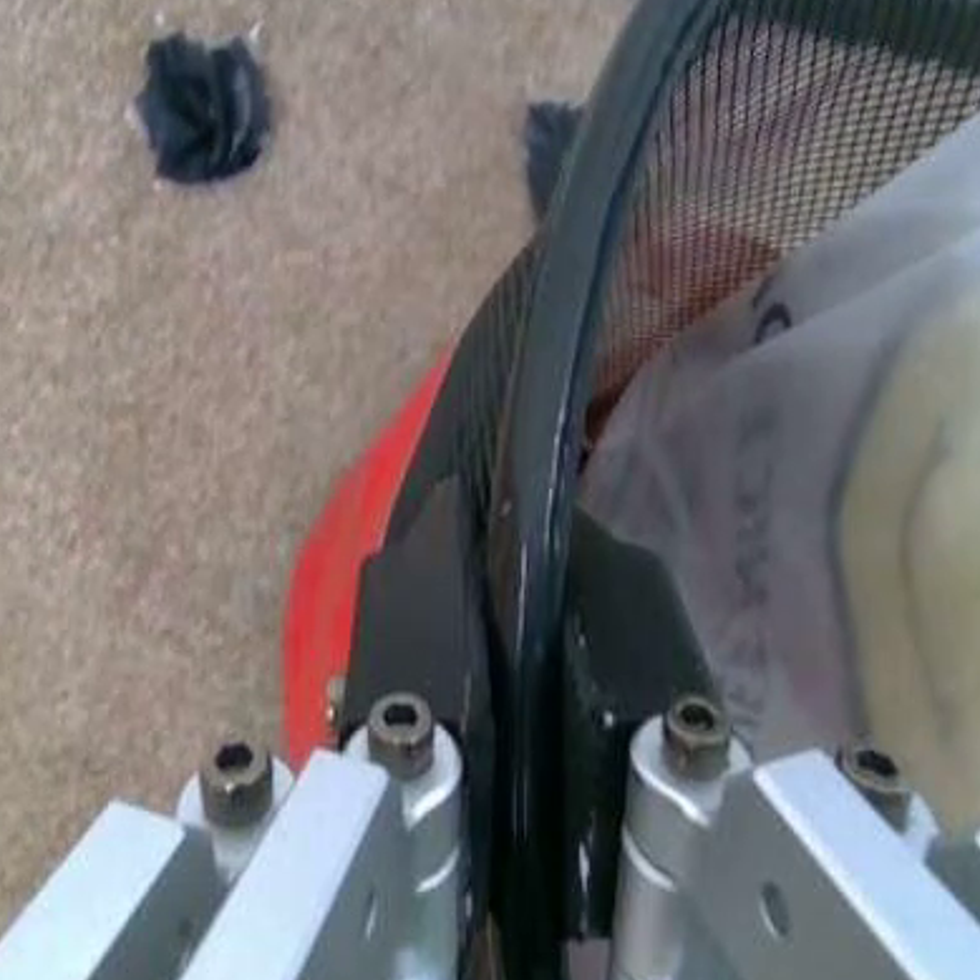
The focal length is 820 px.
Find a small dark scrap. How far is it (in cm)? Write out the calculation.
Pixel: (205, 99)
Edges: (137, 108), (268, 108)
Size in pixels = 268 − 137 = 131 px
Real size ≈ 5.8 cm
Depth = focal length × real size ÷ size in pixels = 820 × 5.8 ÷ 131 = 36.3 cm
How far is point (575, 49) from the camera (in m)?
0.443
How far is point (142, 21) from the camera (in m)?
0.364
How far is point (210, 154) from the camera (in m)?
0.367
